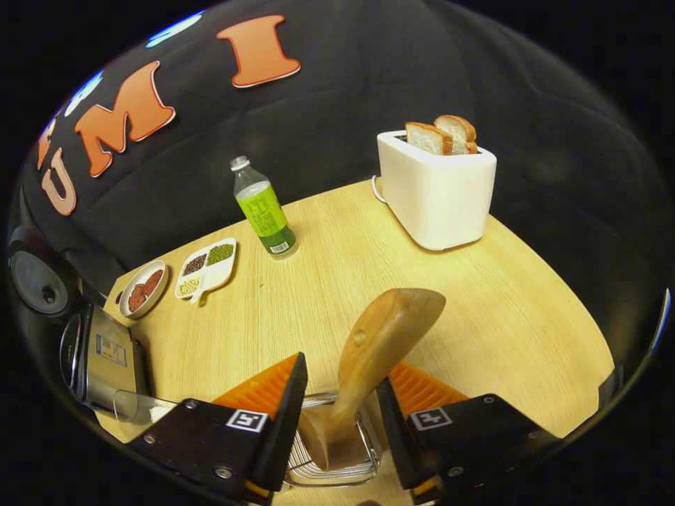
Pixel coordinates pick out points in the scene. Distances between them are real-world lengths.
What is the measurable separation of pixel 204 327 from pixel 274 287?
14.9cm

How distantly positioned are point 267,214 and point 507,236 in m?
0.406

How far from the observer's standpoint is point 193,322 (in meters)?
0.320

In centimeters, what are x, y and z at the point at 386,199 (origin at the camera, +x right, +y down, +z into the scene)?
(9.6, -11.8, 42.3)

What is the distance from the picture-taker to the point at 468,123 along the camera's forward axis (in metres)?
0.213

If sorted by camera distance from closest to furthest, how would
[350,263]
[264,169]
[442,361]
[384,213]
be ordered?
[442,361]
[350,263]
[384,213]
[264,169]

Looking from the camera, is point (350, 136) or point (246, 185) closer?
point (246, 185)

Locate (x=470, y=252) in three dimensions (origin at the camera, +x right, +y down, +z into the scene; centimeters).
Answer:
(20.6, -0.2, 30.6)

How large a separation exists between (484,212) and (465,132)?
13.0cm

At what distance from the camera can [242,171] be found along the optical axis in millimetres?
292

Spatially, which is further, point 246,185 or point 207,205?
point 207,205

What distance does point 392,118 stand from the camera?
46.4cm

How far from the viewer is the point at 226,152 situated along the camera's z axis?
0.444 metres

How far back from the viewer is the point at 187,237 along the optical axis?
1.880 feet

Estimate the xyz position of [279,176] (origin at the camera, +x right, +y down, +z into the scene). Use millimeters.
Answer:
(-146, -221, 524)

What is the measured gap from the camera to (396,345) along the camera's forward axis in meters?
0.086

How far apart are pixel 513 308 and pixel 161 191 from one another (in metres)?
0.794

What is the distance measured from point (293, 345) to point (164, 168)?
0.570 metres

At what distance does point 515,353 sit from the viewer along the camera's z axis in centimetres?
17.2

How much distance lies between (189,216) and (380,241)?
20.67 inches

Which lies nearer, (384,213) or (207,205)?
(384,213)

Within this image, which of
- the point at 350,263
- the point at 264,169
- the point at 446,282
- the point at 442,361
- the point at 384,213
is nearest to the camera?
the point at 442,361

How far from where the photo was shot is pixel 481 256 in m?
0.295
